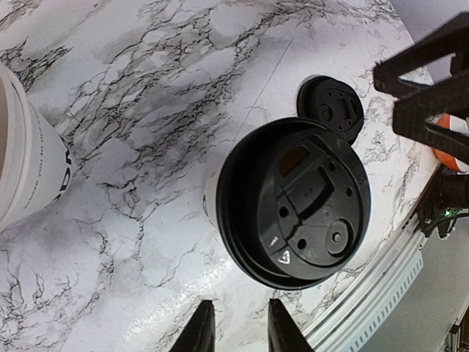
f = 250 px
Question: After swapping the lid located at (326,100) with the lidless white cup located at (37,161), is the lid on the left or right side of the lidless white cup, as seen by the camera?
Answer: left

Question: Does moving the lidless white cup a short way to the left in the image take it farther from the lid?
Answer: yes

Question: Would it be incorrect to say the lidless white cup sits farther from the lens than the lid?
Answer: yes

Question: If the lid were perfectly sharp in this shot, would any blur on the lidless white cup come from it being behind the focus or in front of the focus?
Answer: in front of the focus

